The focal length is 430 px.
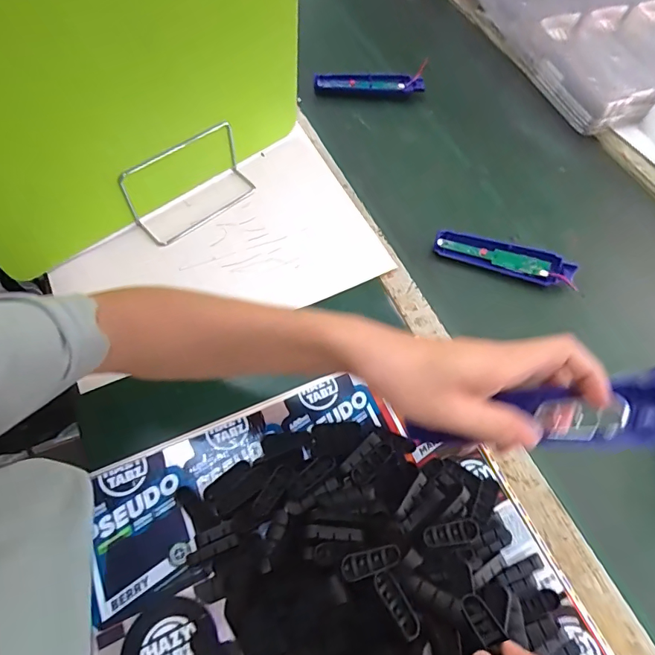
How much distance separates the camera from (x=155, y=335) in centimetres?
32.7

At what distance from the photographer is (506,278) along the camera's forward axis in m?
0.550

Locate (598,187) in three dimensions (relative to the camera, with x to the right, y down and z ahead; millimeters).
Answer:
(468, -242, 750)

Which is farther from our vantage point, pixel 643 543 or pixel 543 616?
pixel 643 543

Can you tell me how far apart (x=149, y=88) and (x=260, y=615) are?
0.474 metres

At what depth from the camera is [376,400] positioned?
437 mm

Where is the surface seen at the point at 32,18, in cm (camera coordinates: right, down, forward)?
(-15.3, -16.0, 22.5)

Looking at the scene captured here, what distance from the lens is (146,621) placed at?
0.341 metres

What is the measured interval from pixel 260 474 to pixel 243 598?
0.307 ft

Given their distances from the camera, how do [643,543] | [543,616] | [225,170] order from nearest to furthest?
[543,616] < [643,543] < [225,170]

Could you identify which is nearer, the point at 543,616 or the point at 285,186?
the point at 543,616

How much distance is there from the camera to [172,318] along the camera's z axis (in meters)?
0.322

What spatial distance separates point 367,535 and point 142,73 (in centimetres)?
44.2

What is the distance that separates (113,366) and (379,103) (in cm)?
57.4

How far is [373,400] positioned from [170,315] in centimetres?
21.5

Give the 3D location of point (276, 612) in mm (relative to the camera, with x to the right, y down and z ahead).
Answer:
(-38, 216, 328)

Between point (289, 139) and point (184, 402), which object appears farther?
point (289, 139)

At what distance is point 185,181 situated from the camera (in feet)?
1.902

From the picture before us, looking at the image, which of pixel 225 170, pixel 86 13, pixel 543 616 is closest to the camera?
pixel 86 13

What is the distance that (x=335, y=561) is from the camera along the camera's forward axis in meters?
0.332

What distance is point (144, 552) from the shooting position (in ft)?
1.188

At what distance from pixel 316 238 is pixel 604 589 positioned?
0.452 metres

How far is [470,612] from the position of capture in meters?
0.276
